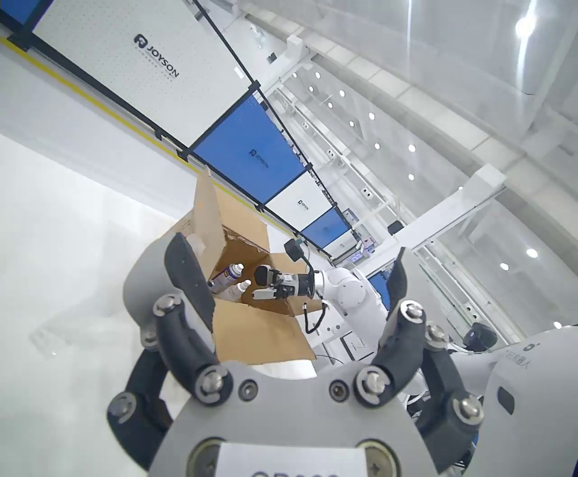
[request] Depth-wise, which is further back, pixel (180, 29) or pixel (180, 141)? Reply in plain English.
[reply] Pixel (180, 141) is the more distant one.
[request] the depth at pixel (238, 264)? Reply in plain English.
[reply] It's 0.61 m away.
[request] Please tell me the depth of pixel (338, 221) as seen from the camera. Reply in plain English.
[reply] Close to 5.26 m.
[request] In this picture, how far from the camera is pixel (103, 110)? Reply in plain English.
[reply] Estimated at 1.68 m.
[request] Is pixel (173, 32) or pixel (102, 287) the nearer one? Reply in plain English.
[reply] I'd say pixel (102, 287).
[request] Tell me how far it is between pixel (102, 287) and pixel (180, 29). Reply in plain English.
[reply] ~2.26 m
